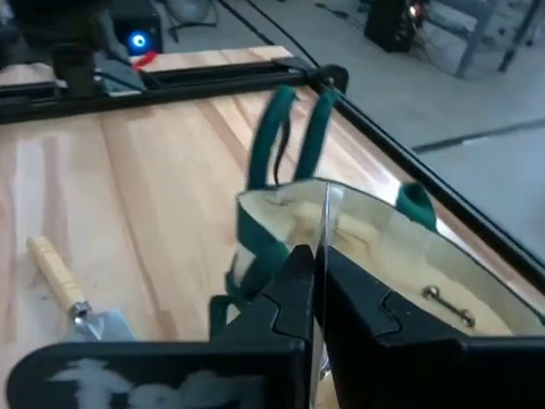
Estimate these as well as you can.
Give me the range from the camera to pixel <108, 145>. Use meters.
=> 0.476
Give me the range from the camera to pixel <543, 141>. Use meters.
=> 2.288
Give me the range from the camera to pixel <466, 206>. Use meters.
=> 0.427
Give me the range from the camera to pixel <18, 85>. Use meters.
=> 0.525
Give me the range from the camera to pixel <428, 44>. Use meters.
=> 3.254
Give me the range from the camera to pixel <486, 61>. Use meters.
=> 3.119
